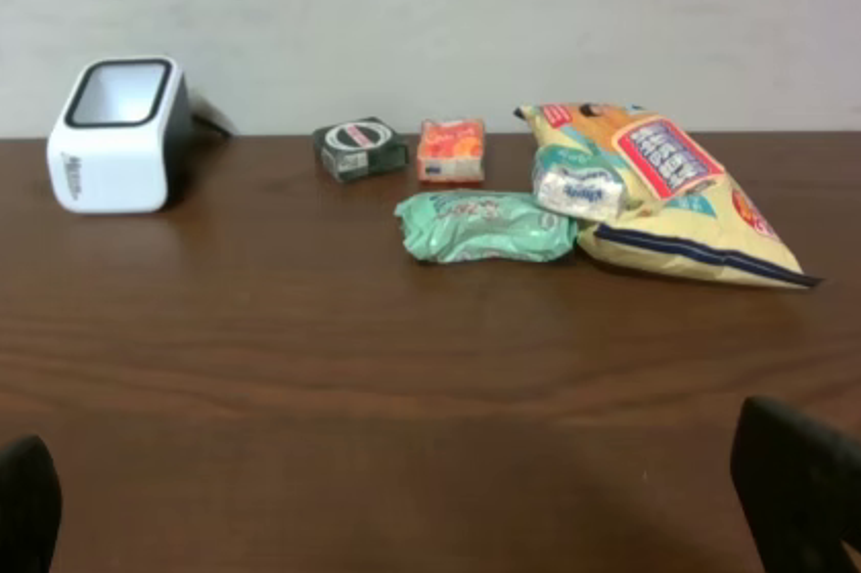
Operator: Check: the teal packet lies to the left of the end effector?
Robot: No.
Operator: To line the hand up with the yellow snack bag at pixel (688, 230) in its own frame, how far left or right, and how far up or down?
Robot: 17.5 centimetres right and 8.1 centimetres down.
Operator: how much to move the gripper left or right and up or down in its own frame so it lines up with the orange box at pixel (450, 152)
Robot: 5.4 centimetres right and 7.9 centimetres down.
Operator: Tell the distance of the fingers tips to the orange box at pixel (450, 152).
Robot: 41.7 centimetres.
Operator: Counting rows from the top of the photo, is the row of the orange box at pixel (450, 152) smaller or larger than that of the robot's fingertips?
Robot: Smaller.
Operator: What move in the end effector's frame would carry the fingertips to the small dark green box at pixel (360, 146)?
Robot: 1.4 centimetres left, 8.3 centimetres down and 43.3 centimetres forward.
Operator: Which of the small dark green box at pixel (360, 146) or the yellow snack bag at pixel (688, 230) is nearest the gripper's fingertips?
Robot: The yellow snack bag.
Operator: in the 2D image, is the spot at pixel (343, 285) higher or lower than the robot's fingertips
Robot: Higher.
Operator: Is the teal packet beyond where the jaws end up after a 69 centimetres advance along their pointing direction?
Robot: No.
